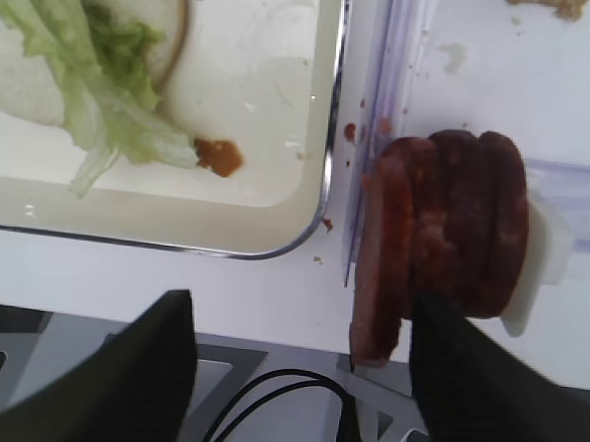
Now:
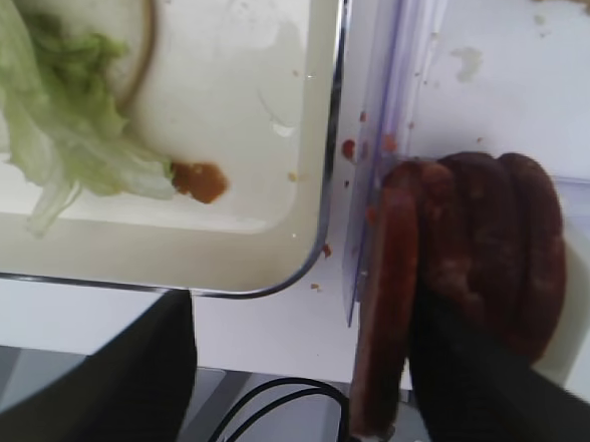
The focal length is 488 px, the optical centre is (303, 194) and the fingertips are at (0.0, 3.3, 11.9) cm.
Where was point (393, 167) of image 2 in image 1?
[388, 144]
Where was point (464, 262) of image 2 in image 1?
[440, 215]
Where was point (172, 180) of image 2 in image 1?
[196, 152]
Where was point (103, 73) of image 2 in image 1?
[143, 56]
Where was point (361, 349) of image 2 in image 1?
[364, 290]
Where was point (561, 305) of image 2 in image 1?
[523, 256]
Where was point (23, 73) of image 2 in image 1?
[82, 48]
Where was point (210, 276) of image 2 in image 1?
[226, 240]
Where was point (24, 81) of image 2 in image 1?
[83, 54]
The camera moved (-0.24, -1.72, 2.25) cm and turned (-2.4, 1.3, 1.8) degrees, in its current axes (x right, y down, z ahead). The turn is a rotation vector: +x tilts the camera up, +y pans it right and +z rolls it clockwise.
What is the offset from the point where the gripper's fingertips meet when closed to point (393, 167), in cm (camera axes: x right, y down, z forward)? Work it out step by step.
Same point in image 1: (388, 144)
Lens distortion: small
With the camera's turn undone = (388, 144) rotated by (2.4, -1.3, -1.8) degrees = (375, 121)
Shift in y = 121 - 167 = -46 px
Pixels from centre = 121 - 194 = -73 px
Depth = (focal length * move down - pixels from centre * move ahead) / shift = (488 * (-1.72) - (-73) * 2.25) / (-46) = (-839.36 - (-164.25)) / (-46) = -675.11 / (-46) = 14.7 cm
Right of the camera = (x - centre x) * depth / focal length = (393 - 303) * 14.7 / 488 = 2.7 cm
Down from the camera = (y - centre y) * depth / focal length = (167 - 194) * 14.7 / 488 = -0.8 cm
From the fingertips = (right, down, depth) - fingertips = (2.7, -0.8, 14.7) - (0.0, 3.3, 11.9) = (2.7, -4.1, 2.8) cm
Is that point where the fingertips would close? no
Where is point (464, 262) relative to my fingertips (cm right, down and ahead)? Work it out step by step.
Same point in image 1: (440, 215)
Lens distortion: small
With the camera's turn undone = (440, 215) rotated by (2.4, -1.3, -1.8) degrees = (428, 190)
Shift in y = 190 - 262 = -72 px
Pixels from centre = 190 - 194 = -4 px
Depth = (focal length * move down - pixels from centre * move ahead) / shift = (488 * (-1.72) - (-4) * 2.25) / (-72) = (-839.36 - (-9)) / (-72) = -830.36 / (-72) = 11.5 cm
Right of the camera = (x - centre x) * depth / focal length = (464 - 303) * 11.5 / 488 = 3.8 cm
Down from the camera = (y - centre y) * depth / focal length = (262 - 194) * 11.5 / 488 = 1.6 cm
From the fingertips = (right, down, depth) - fingertips = (3.8, 1.6, 11.5) - (0.0, 3.3, 11.9) = (3.8, -1.7, -0.4) cm
Is that point where the fingertips would close? maybe
